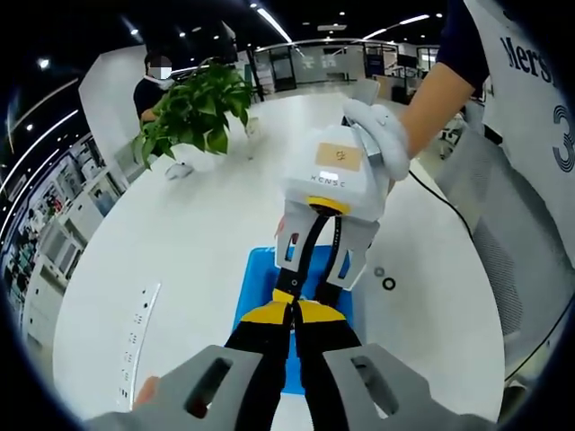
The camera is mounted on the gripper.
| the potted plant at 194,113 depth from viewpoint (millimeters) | 369 |
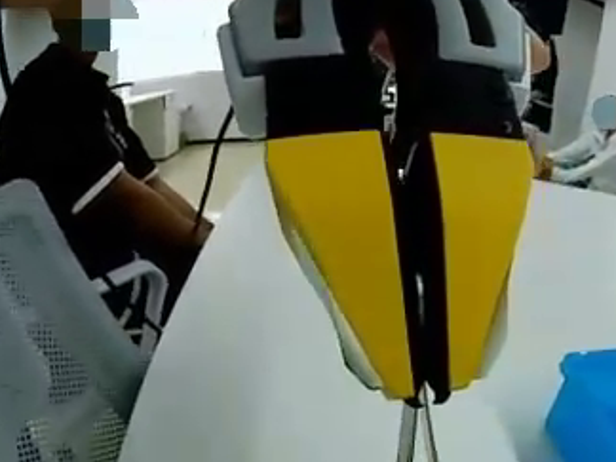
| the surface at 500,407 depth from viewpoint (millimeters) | 213 |
